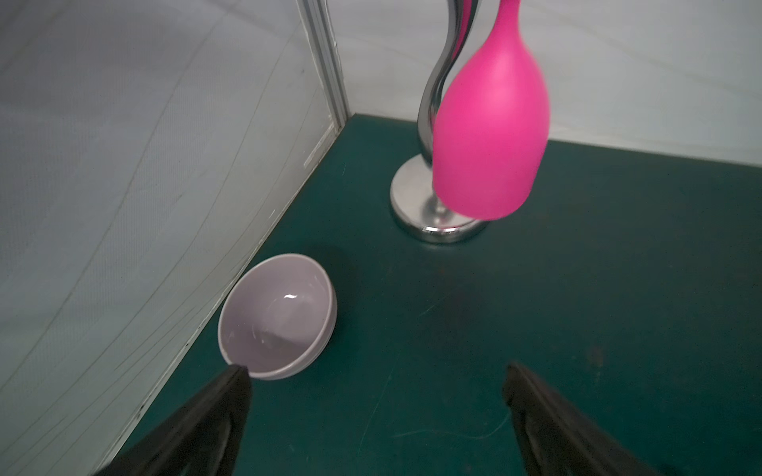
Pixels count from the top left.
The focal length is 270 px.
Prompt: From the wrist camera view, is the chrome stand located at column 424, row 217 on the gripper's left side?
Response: No.

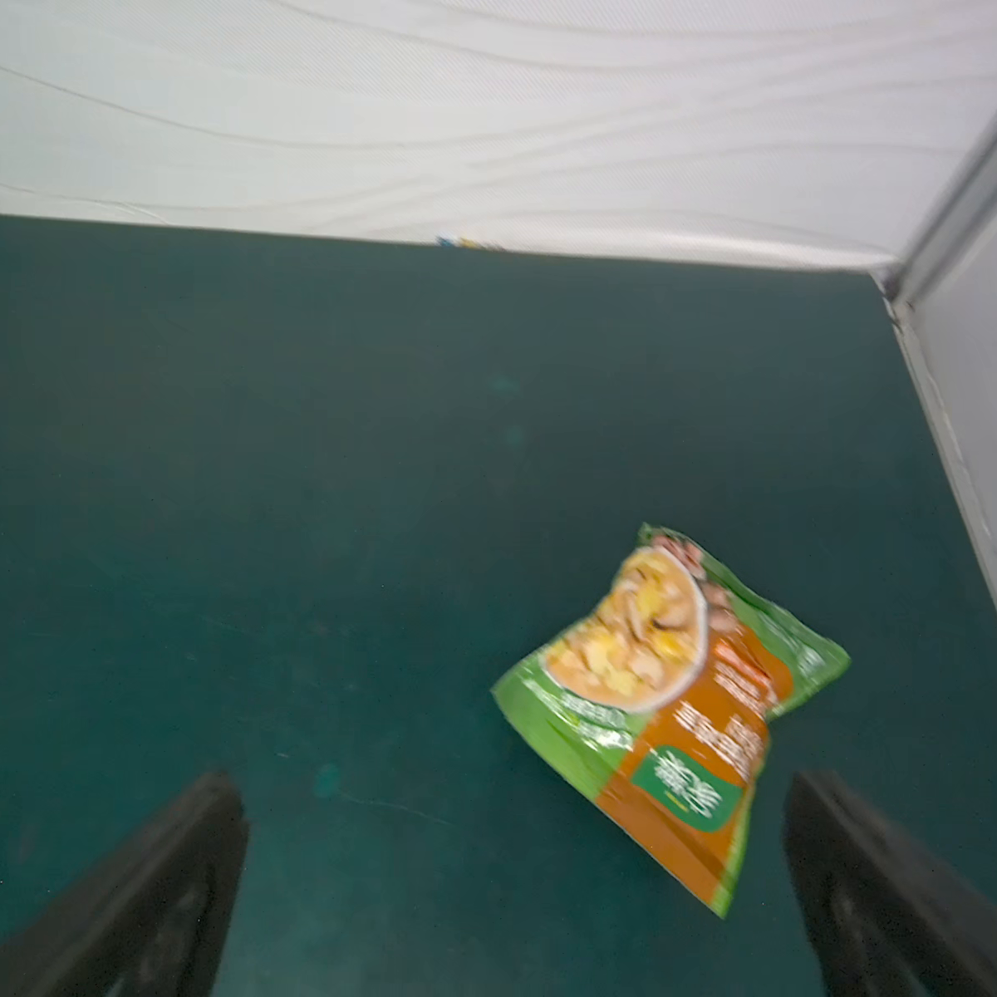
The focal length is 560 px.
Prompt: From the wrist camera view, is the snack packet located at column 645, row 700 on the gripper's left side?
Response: No.

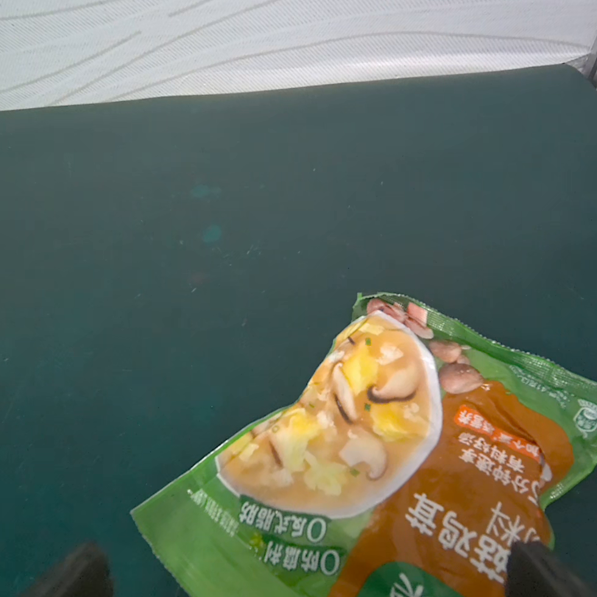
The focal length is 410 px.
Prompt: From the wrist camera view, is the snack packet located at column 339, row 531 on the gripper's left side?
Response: No.

